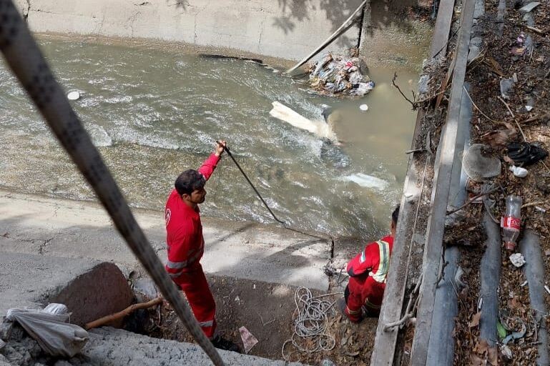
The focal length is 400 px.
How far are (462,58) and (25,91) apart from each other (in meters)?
3.58

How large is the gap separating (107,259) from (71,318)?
175cm

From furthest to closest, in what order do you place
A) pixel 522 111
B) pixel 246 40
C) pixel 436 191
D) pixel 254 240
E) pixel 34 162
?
pixel 246 40 → pixel 34 162 → pixel 254 240 → pixel 522 111 → pixel 436 191

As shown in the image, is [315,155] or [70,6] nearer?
[315,155]

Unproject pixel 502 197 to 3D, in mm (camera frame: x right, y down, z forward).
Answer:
(2119, 137, 3689)

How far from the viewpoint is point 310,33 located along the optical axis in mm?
9047

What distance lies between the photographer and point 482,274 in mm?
3207

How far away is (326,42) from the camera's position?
8898 mm

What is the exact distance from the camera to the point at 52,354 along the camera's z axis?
7.53 ft

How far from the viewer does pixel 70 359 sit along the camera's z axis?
93.7 inches

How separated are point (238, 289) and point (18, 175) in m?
4.62

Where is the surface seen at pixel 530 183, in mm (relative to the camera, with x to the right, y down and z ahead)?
(2436, 3, 3779)

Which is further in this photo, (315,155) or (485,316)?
(315,155)

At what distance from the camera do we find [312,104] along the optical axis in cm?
818

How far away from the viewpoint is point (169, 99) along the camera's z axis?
823cm

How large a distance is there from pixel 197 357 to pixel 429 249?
5.81ft

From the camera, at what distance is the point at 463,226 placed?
3.41 m

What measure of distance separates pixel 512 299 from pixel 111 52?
9.32m

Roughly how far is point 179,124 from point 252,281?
4.25 m

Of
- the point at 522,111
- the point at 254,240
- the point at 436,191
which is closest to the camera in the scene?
the point at 436,191

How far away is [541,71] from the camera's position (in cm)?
483

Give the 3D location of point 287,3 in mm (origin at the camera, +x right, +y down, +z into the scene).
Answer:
(289, -4034, 8883)

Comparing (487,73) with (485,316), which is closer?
(485,316)
